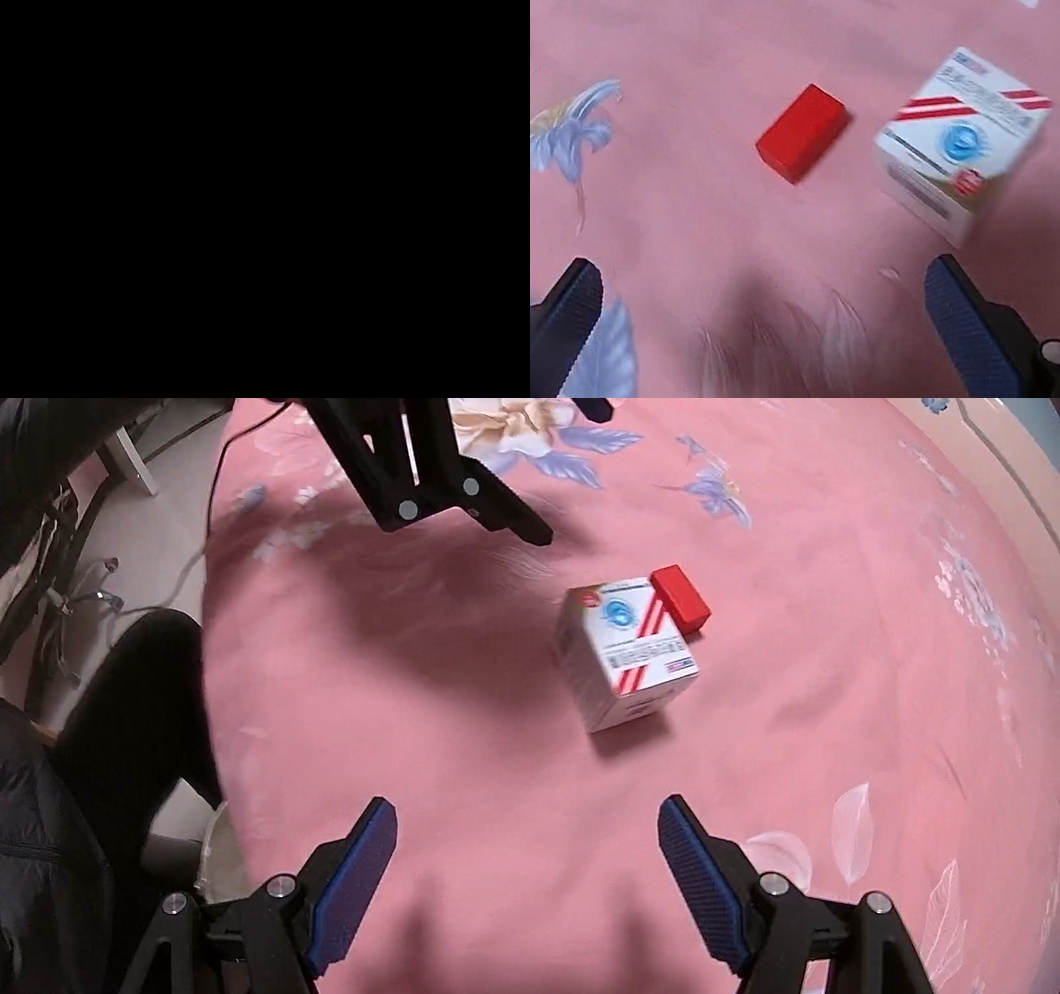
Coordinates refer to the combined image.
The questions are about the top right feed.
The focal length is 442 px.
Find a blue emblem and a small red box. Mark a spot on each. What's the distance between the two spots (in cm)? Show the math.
Blue emblem: pixel (964, 145), depth ≈ 13.6 cm
Small red box: pixel (804, 132), depth ≈ 18.9 cm
Gap across the image ≈ 5.0 cm
Depth gap = 18.9 - 13.6 = 5.3 cm
Total distance = √(gap across the image² + depth gap²) = √(5.0² + 5.3²) = 7.3 cm
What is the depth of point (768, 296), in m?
0.175
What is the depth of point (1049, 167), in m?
0.164
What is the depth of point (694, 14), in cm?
25.4
